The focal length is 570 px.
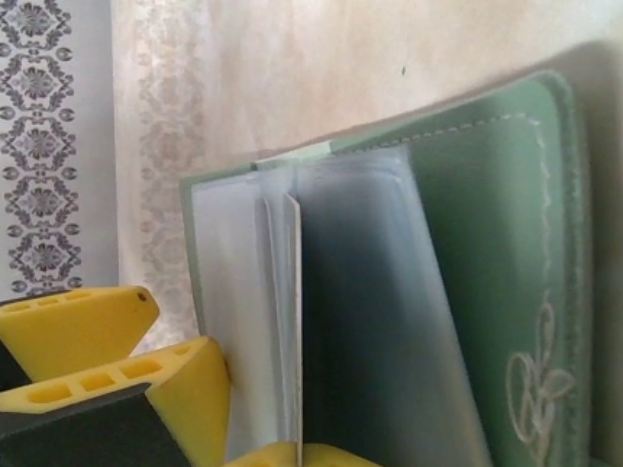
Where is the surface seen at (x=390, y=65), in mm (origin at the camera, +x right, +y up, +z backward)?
(13, 28, -98)

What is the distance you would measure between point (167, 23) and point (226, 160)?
0.12 m

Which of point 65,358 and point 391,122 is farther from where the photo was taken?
point 65,358

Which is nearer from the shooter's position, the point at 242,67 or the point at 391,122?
the point at 391,122

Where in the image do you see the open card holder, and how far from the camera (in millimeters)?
[517,267], 68 millimeters

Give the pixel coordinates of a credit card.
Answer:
[299,327]

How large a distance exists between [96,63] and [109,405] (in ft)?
1.73

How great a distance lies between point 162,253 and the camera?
320mm

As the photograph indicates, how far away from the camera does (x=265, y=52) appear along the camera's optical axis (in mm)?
154

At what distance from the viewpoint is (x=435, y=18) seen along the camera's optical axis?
0.283 feet

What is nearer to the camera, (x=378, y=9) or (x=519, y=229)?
(x=519, y=229)

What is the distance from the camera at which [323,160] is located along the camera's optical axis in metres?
0.11

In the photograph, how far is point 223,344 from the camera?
6.55 inches

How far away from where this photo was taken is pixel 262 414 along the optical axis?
141mm

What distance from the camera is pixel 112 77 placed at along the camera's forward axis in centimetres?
58.8

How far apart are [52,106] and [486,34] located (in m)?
0.58

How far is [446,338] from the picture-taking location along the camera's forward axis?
7.9cm

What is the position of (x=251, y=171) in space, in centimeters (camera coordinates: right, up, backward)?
(-1.5, 1.5, -14.1)

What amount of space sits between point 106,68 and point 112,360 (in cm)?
43.4
